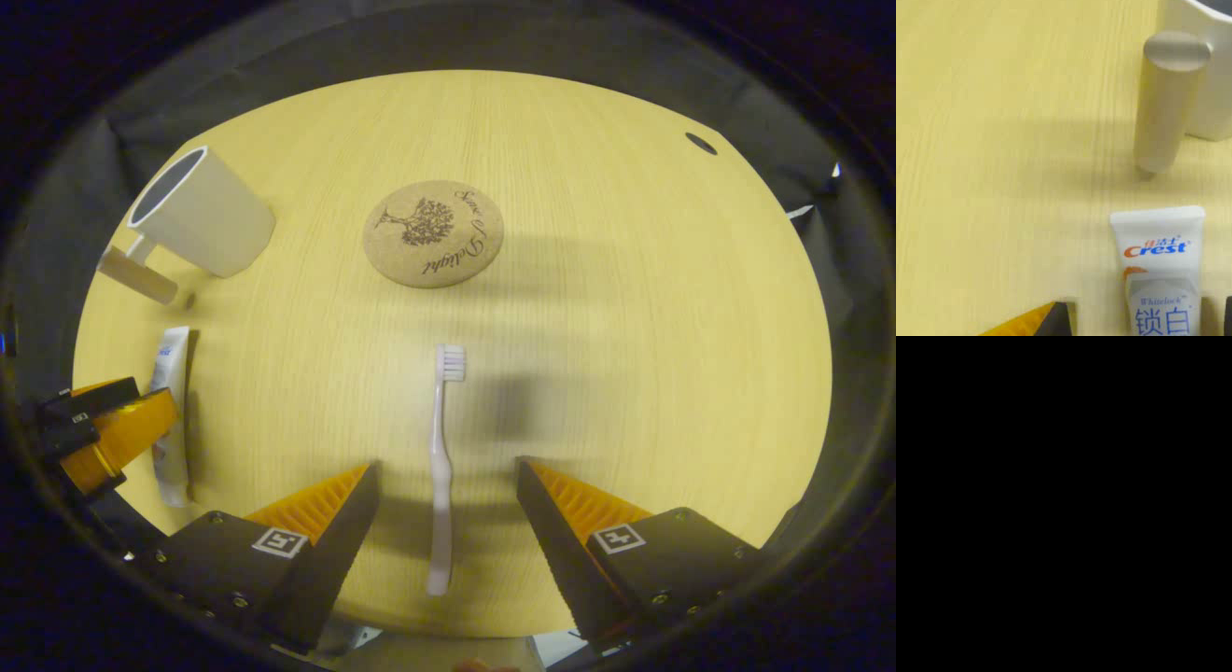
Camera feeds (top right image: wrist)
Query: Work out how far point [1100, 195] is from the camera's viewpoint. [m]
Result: The camera is 0.181 m from point [1100, 195].
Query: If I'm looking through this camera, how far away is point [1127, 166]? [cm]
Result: About 18.5 cm from the camera.
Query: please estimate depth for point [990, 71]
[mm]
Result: Around 233 mm.
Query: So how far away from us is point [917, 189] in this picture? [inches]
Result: Looks like 8.1 in.
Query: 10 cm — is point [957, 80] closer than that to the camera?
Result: No
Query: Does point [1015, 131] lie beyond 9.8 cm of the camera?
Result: Yes
